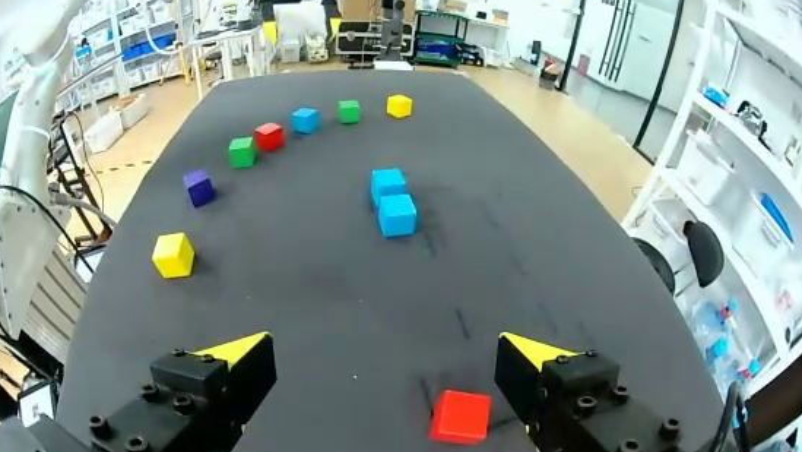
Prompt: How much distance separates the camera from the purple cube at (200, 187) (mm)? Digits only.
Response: 301

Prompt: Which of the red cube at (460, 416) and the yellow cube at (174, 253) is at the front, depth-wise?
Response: red cube

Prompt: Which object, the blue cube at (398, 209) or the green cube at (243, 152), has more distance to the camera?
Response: green cube

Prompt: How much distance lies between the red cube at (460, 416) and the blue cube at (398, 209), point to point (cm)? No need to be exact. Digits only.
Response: 19

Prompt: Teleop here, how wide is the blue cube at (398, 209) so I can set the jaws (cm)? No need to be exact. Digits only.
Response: 4

